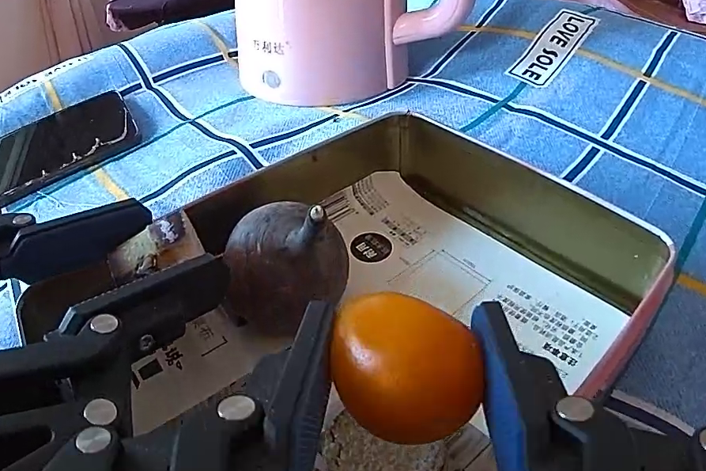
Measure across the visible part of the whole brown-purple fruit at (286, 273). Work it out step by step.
True size ≈ 4.9 cm
Endpoints: (286, 201), (286, 335)
Apparent size = 335 − 201 = 134 px
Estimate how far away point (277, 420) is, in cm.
7.6
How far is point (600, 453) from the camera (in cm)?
6.4
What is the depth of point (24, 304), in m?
0.130
